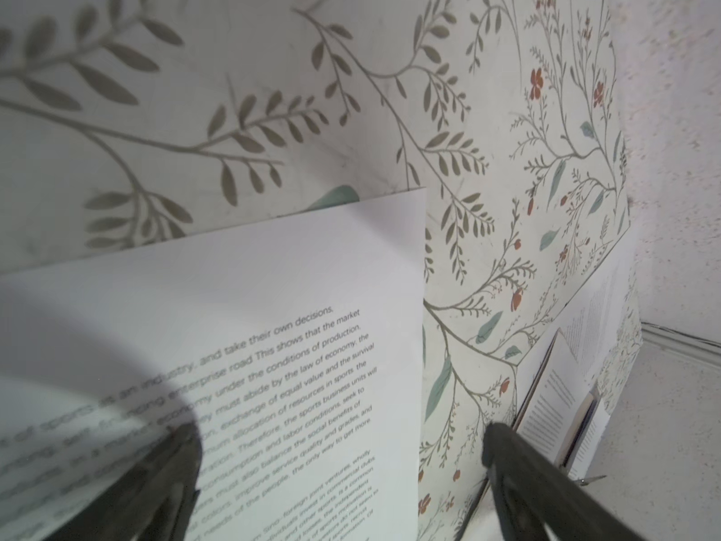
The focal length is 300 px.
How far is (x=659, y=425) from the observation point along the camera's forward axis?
0.69m

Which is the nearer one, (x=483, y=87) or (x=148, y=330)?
(x=148, y=330)

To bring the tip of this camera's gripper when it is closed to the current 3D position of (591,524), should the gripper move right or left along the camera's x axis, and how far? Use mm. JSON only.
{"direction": "right", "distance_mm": 50}

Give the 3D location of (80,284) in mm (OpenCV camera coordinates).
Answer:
(-67, 3, 69)

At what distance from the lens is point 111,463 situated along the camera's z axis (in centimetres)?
8.3

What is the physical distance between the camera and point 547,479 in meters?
0.07

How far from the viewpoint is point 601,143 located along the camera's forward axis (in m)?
0.25

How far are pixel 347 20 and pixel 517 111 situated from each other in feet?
0.37

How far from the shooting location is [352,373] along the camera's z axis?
0.446ft

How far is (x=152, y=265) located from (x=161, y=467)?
1.90 inches

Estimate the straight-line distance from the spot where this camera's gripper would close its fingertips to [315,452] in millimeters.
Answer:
50

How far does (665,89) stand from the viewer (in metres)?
0.28

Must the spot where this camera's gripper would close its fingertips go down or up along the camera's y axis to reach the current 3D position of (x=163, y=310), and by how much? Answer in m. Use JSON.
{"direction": "up", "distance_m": 0.040}

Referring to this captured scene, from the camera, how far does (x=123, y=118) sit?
0.07 metres

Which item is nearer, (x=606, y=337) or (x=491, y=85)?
(x=491, y=85)

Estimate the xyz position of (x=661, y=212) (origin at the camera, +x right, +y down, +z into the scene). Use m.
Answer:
(0.393, -0.071, 0.413)

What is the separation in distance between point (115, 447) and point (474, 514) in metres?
0.31

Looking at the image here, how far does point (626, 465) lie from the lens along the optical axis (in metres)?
0.70

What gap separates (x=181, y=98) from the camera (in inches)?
2.83

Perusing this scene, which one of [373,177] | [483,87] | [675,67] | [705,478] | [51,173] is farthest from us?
[705,478]

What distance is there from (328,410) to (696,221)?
0.53 metres

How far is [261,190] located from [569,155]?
223 mm

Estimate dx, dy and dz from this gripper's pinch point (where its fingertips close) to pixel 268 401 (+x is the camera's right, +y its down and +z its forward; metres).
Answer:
(-0.029, -0.005, 0.017)

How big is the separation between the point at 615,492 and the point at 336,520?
858mm

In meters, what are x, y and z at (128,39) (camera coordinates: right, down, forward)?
(-0.051, -0.047, 0.063)

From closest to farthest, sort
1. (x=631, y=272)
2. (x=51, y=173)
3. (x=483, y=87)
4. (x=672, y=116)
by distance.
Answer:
1. (x=51, y=173)
2. (x=483, y=87)
3. (x=672, y=116)
4. (x=631, y=272)
